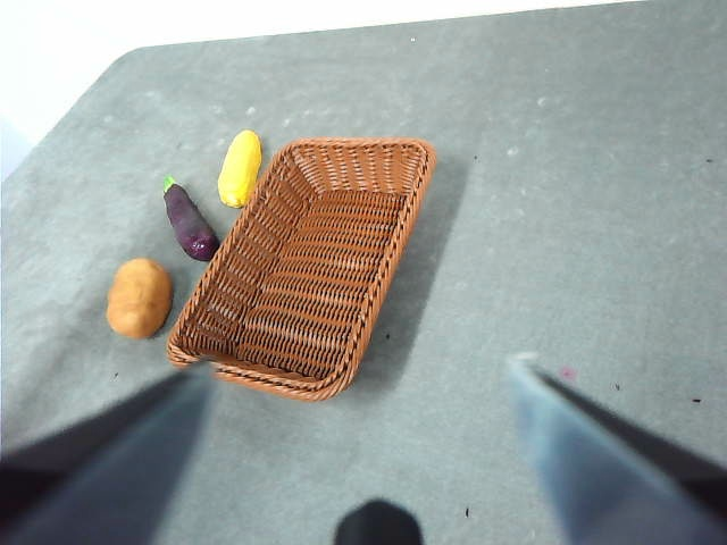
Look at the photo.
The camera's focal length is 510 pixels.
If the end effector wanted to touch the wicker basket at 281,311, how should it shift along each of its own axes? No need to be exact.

9 cm to the left, 16 cm down and 37 cm forward

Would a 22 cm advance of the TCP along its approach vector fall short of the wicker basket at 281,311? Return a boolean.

True

